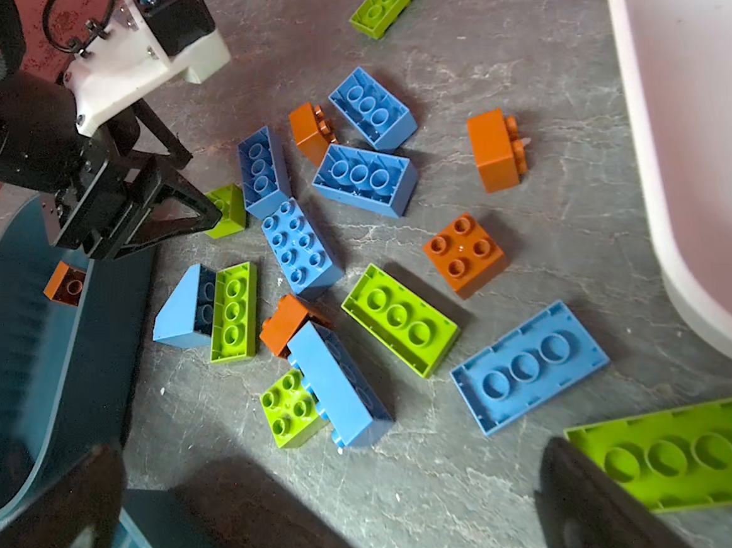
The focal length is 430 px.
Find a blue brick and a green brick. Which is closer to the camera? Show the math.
Blue brick: at (547, 353), depth ~ 20.2 cm
Green brick: at (383, 306), depth ~ 24.9 cm
Depths: 20.2 < 24.9
Closer: blue brick
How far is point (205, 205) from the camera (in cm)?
28.4
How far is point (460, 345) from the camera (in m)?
0.230
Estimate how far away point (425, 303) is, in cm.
23.4
